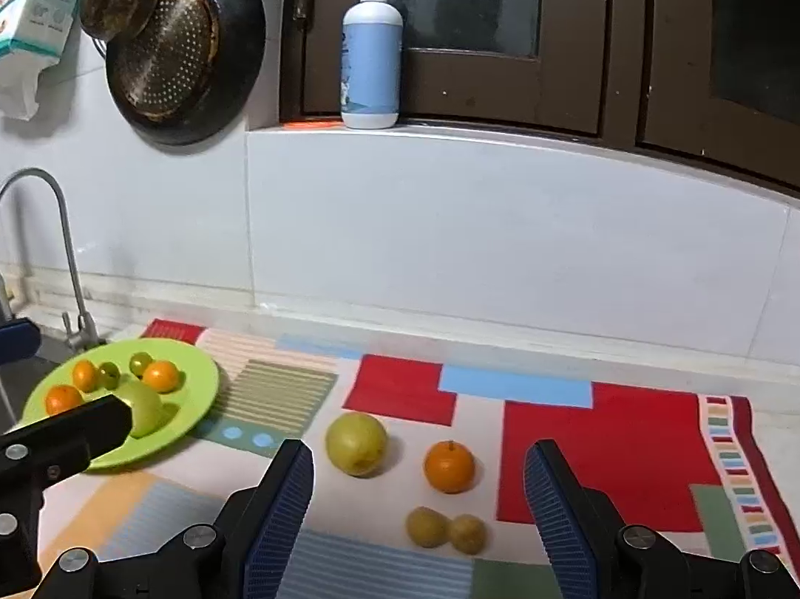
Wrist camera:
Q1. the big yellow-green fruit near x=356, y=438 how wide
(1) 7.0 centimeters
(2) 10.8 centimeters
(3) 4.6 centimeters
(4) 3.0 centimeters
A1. (3) 4.6 centimeters

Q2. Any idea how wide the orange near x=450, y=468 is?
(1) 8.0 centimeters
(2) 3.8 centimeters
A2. (2) 3.8 centimeters

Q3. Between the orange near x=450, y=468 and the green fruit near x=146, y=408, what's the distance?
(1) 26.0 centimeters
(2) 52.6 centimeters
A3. (1) 26.0 centimeters

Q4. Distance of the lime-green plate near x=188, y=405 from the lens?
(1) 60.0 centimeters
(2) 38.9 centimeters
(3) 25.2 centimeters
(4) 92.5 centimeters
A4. (2) 38.9 centimeters

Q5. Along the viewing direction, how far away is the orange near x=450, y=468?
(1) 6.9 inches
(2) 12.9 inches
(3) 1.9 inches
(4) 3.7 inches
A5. (2) 12.9 inches

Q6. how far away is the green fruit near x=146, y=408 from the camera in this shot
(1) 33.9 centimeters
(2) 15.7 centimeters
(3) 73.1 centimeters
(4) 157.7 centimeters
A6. (1) 33.9 centimeters

